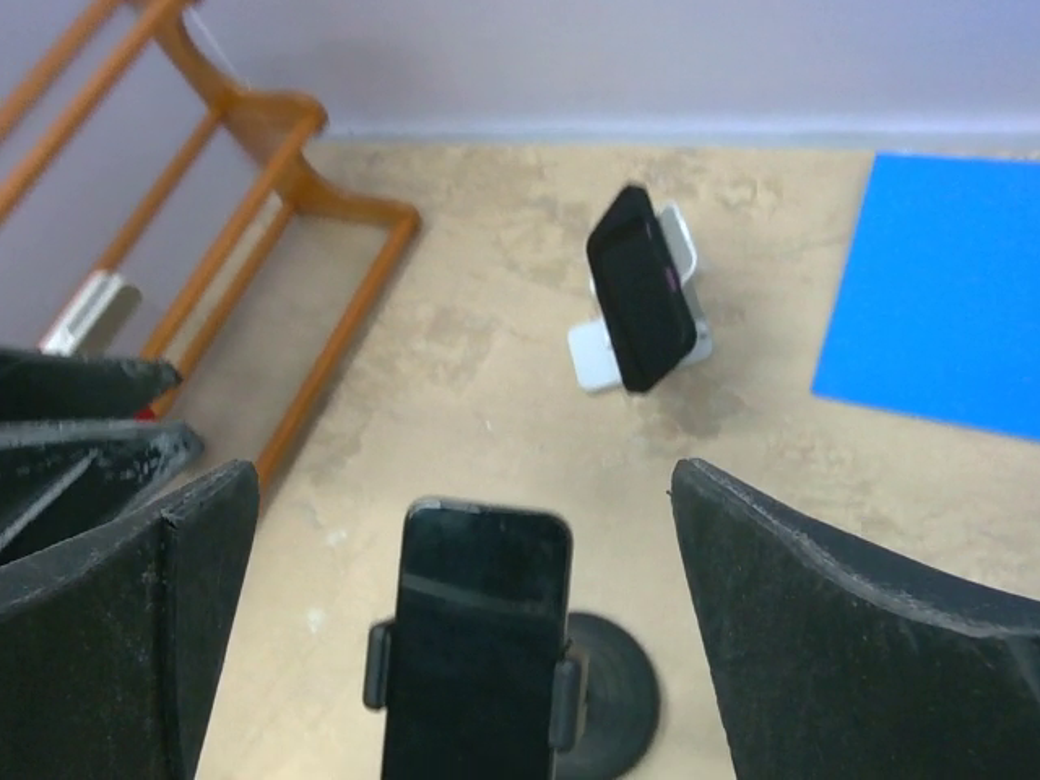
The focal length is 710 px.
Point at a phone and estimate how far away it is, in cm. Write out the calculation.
Position in the image: (480, 624)
Edge pixels: (391, 637), (563, 653)
Size in the image = √((563 − 391)² + (653 − 637)²) = 173 px
True size ≈ 7.0 cm
Depth = focal length × true size / size in the image = 710 × 7.0 / 173 = 28.7 cm
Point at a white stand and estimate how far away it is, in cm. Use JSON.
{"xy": [589, 340], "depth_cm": 60.1}
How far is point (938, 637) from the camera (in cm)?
6.5
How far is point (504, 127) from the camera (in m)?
0.760
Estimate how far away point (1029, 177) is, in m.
0.524
